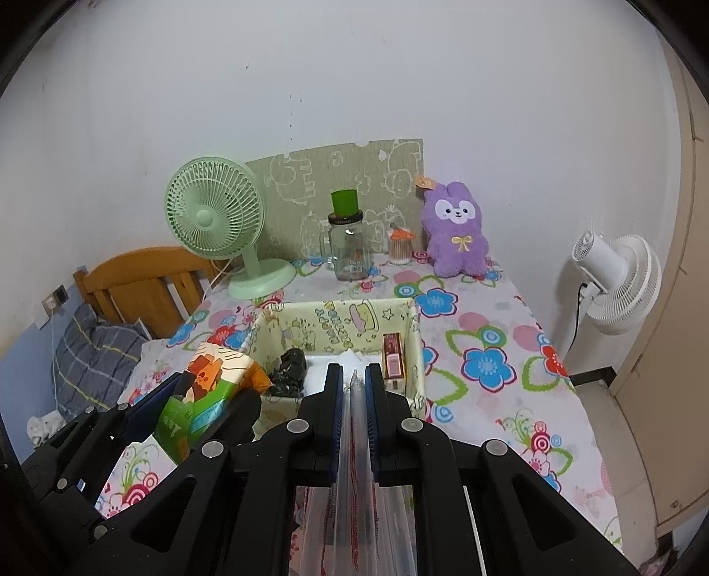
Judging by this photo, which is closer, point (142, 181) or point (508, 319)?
point (508, 319)

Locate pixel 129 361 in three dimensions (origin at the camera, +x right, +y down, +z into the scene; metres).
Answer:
(-0.770, 0.200, 0.697)

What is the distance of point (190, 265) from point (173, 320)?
0.945ft

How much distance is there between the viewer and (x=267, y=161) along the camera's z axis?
0.58 metres

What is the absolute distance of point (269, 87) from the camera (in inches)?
18.29

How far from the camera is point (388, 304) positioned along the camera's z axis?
12.86 inches

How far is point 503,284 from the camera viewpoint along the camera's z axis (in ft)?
1.62

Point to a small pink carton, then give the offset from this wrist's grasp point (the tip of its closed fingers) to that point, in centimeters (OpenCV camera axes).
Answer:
[392, 361], offset (4.4, 2.7, 16.5)

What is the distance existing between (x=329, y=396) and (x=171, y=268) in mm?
860

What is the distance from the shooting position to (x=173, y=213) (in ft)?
1.40

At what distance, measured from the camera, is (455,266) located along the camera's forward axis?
20.63 inches

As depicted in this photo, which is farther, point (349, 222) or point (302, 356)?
point (349, 222)

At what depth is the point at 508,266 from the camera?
66.7 centimetres

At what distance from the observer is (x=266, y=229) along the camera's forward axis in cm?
67.7

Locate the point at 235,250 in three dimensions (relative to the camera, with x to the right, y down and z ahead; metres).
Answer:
(-0.233, -0.106, 0.501)

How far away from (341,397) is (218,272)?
2.381 feet

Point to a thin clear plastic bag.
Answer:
[354,509]

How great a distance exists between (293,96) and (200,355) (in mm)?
610

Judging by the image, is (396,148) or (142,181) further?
(142,181)
